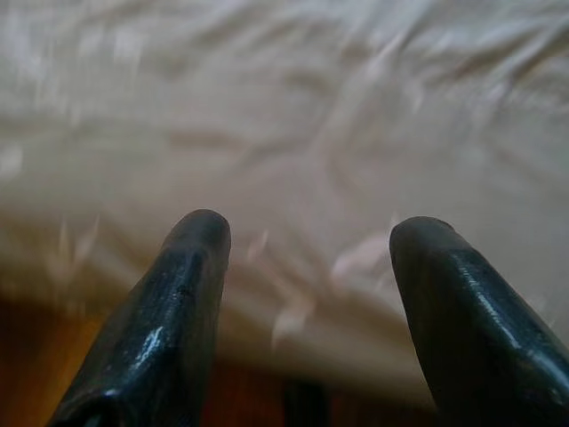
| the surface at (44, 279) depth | 31.3 centimetres. |
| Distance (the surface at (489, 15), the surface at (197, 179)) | 35.6 centimetres. |
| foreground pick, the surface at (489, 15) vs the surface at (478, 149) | The surface at (478, 149). |
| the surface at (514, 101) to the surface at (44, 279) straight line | 46.7 centimetres. |
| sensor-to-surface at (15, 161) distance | 30.6 centimetres. |
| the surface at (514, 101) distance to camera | 34.0 centimetres. |
